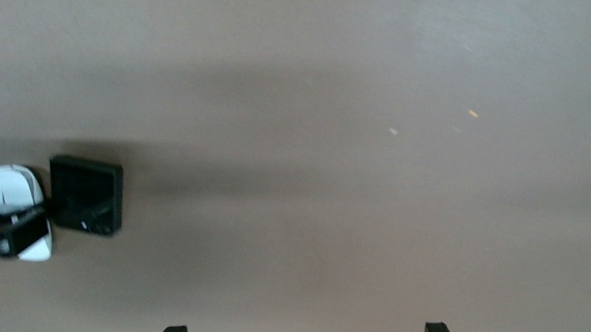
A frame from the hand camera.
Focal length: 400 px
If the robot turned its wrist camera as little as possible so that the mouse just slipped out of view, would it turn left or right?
Right
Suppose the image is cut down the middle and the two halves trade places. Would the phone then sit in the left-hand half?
No
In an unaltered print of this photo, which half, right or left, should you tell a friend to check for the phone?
Left
